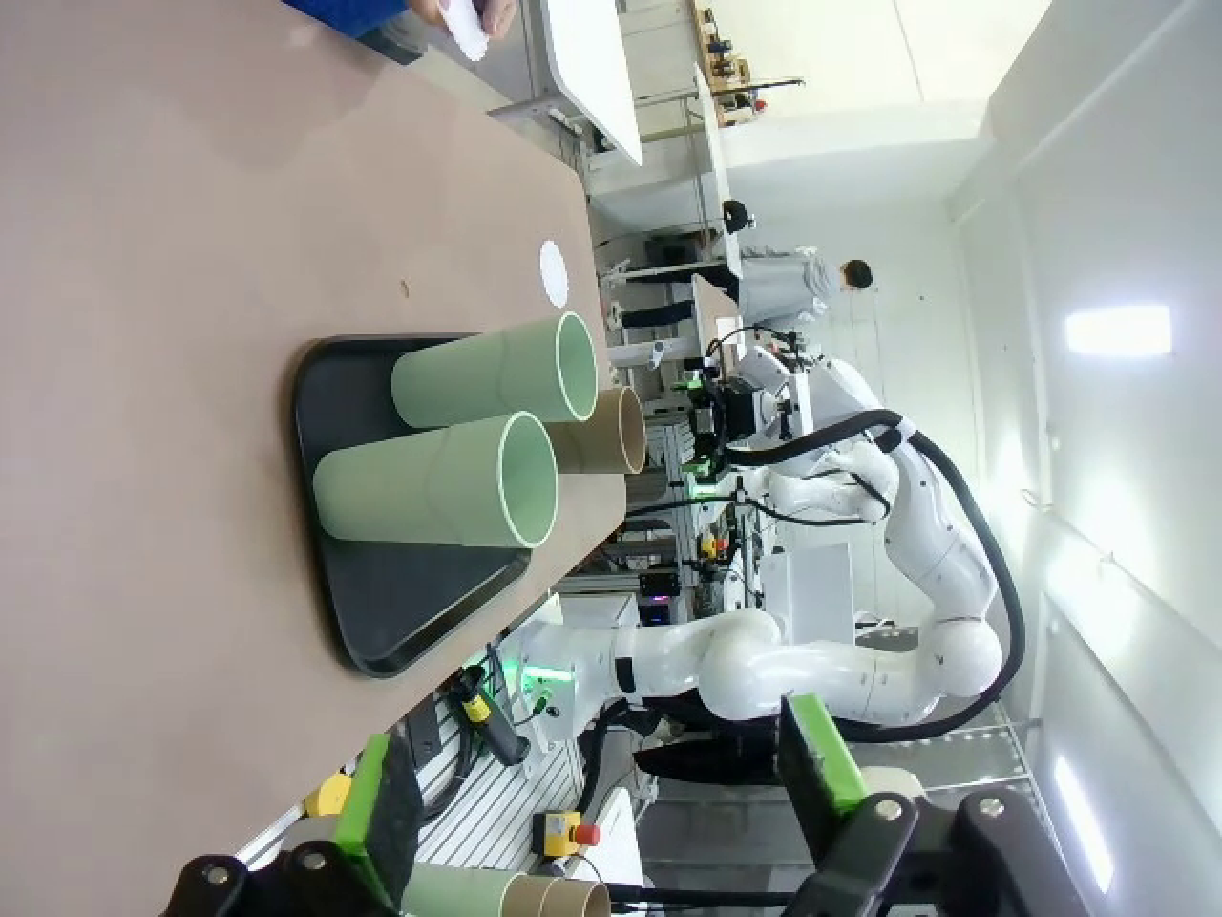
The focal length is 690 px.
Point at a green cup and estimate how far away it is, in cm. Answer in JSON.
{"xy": [531, 367], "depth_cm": 51.8}
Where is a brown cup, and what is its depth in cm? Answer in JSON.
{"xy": [604, 444], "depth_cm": 70.8}
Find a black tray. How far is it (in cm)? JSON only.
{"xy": [396, 597], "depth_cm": 56.0}
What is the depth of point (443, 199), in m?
0.698
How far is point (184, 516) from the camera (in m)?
0.353
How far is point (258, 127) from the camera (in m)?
0.417
